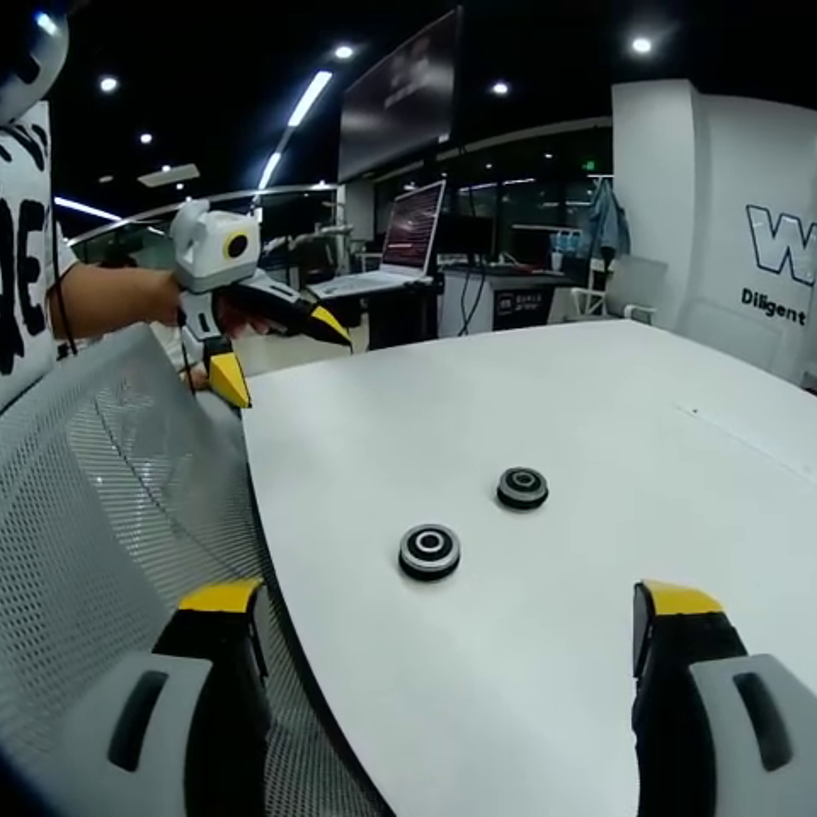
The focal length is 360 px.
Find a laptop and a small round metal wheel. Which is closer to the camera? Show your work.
Laptop: at (414, 217), depth: about 82.8 cm
Small round metal wheel: at (429, 557), depth: about 22.9 cm
Depths: 22.9 < 82.8
Closer to the camera: small round metal wheel
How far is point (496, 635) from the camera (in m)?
0.19
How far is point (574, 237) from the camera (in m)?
2.37
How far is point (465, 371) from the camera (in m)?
0.58
